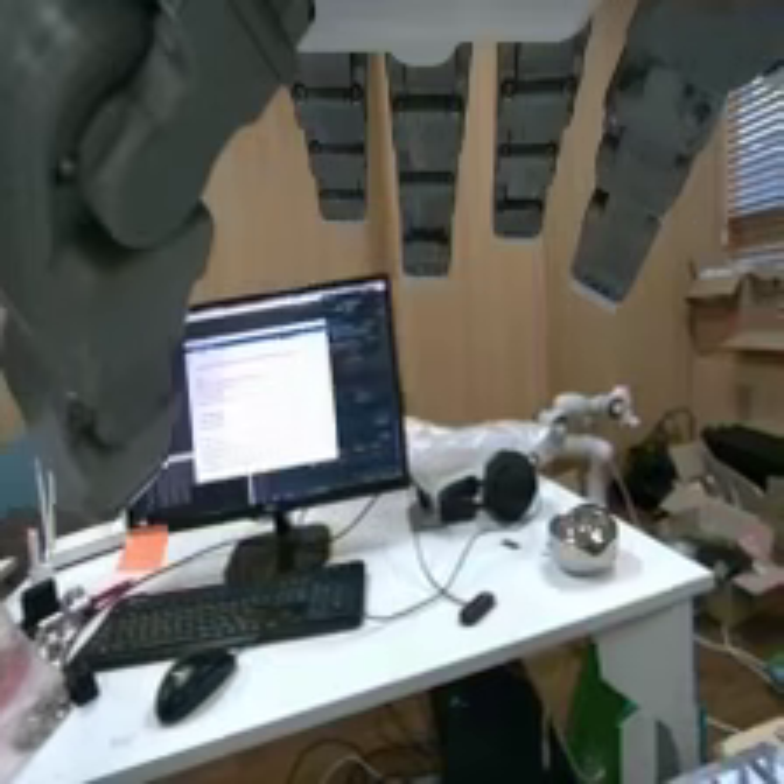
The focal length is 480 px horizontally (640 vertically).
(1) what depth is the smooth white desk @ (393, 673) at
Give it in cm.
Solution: 62.2 cm.
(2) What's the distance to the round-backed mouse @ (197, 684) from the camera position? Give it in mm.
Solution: 616 mm.
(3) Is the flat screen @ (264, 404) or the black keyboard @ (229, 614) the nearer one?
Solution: The black keyboard.
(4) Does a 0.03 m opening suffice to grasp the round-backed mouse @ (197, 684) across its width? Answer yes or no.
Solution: No.
